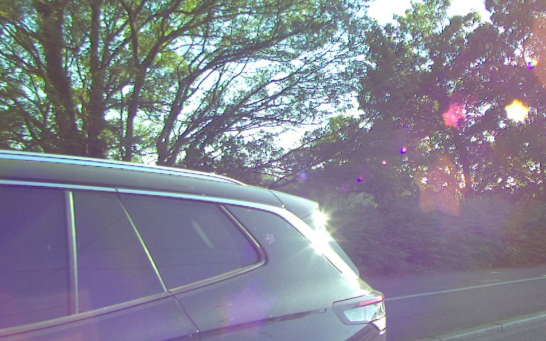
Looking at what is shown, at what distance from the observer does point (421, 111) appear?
26012mm

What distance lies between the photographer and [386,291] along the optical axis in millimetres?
9095

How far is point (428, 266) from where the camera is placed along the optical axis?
40.8ft

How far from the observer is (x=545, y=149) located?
17986mm

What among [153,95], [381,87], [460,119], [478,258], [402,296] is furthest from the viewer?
[460,119]

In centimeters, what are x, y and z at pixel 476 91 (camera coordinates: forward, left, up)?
(2083, -756, 280)

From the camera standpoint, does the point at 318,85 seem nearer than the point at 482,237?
Yes

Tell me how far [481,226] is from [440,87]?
892 cm

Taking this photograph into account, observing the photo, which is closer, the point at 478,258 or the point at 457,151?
the point at 478,258

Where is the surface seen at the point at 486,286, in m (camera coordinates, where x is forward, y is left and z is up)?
(9.66, -3.74, -1.96)

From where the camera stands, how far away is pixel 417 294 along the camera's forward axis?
8765 mm

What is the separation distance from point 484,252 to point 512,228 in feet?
3.35

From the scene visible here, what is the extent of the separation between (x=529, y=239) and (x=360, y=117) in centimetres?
547

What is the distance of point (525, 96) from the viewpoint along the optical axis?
19.3 m

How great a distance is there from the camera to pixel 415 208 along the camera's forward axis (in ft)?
41.8

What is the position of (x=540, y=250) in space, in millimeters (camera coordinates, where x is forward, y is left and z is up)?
(14827, -7233, -2072)

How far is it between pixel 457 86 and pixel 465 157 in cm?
404

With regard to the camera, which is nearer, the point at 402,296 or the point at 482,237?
the point at 402,296

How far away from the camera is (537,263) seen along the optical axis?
14.4 meters

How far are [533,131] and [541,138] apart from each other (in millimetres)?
904

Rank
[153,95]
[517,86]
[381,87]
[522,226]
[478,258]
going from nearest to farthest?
[153,95] → [381,87] → [478,258] → [522,226] → [517,86]

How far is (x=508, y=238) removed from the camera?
1419 centimetres

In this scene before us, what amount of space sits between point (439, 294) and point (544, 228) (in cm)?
780
